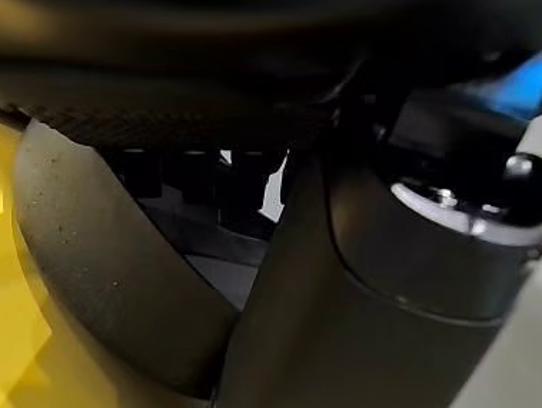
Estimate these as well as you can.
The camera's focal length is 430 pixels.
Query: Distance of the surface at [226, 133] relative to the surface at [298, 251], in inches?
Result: 0.8 inches
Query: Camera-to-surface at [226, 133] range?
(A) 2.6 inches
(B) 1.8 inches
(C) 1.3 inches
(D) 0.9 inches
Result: A
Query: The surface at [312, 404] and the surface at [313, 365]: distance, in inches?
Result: 0.3 inches
